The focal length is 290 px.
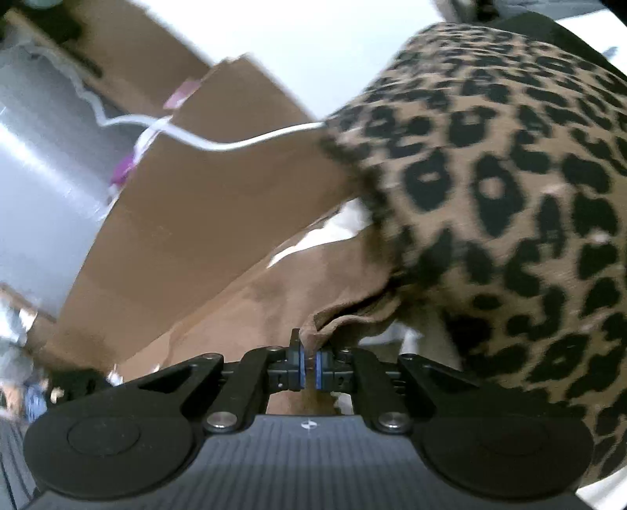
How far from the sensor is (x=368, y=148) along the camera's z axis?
4.88 inches

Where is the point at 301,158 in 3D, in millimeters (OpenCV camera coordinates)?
(-10, -119, 306)

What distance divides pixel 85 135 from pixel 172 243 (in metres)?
0.351

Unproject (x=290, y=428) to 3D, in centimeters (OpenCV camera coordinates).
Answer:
(-0.4, 3.5, 5.6)

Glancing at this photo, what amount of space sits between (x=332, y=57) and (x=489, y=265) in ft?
0.854

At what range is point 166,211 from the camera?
1.101ft

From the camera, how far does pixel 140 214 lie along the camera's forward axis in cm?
33.3

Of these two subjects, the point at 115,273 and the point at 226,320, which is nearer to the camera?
the point at 226,320

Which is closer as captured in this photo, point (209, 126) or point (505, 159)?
point (505, 159)

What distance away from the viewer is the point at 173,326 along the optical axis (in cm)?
52.7

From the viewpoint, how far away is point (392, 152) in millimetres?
113

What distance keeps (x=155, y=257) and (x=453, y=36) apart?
17.84 inches

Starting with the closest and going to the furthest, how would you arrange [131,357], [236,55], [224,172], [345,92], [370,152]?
[370,152] → [236,55] → [345,92] → [224,172] → [131,357]

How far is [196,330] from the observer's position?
1.257 ft

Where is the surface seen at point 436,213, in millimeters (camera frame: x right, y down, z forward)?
(43, -18, 93)

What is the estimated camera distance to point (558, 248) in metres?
0.072

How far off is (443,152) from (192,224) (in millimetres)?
330

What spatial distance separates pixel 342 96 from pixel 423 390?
0.287 m

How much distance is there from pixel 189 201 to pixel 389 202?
0.289 metres

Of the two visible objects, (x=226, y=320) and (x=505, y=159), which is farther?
(x=226, y=320)

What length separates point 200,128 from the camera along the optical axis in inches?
10.11

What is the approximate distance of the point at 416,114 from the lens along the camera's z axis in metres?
0.113

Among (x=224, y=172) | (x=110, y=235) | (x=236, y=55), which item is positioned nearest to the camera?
(x=236, y=55)
